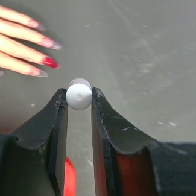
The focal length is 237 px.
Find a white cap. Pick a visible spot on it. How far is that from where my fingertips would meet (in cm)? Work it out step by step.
Where the fingertips would meet: at (79, 94), depth ≈ 14.9 cm
White cap: at (78, 93), depth ≈ 13.6 cm
Ahead = object depth − fingertip depth = 13.6 − 14.9 = -1.3 cm
Right of the fingertips ≈ 0.0 cm
Down from the fingertips ≈ -0.3 cm
Total distance = √(ahead² + right² + down²) = √((-1.3)² + 0.0² + (-0.3)²) = 1.3 cm
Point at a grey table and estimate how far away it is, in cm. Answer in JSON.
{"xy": [183, 39], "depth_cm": 31.7}
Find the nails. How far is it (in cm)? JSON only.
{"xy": [49, 63], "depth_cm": 29.3}
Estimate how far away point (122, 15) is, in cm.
31.2
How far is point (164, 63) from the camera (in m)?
0.314
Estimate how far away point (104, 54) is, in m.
0.309
